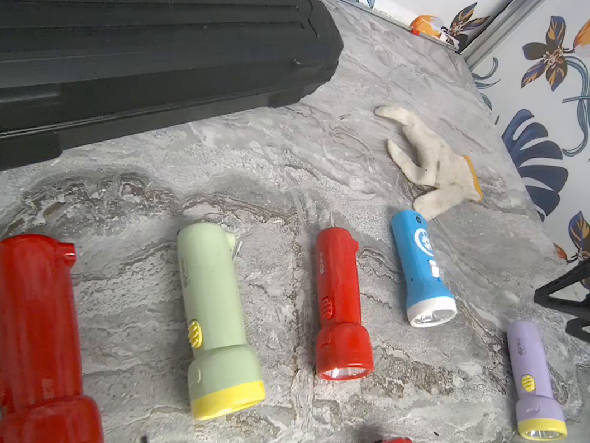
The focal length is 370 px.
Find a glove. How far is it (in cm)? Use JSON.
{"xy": [444, 170], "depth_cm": 50.0}
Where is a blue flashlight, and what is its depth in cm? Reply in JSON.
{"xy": [429, 301], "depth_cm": 35.6}
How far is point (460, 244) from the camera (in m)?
0.495
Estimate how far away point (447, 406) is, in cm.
36.9
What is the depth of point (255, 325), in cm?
29.4
